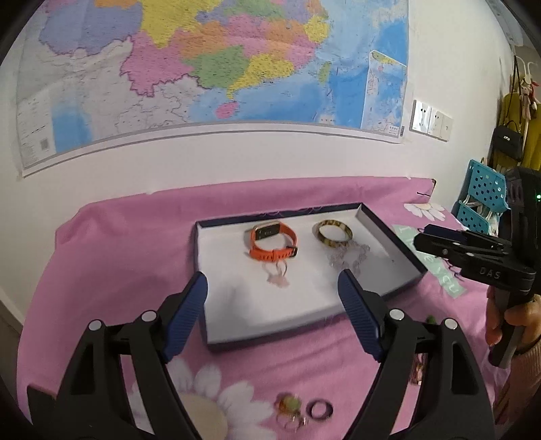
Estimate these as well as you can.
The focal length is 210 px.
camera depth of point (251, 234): 29.3 centimetres
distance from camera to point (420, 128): 42.6 centimetres
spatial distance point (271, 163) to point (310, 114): 12.0 centimetres
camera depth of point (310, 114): 34.8 centimetres
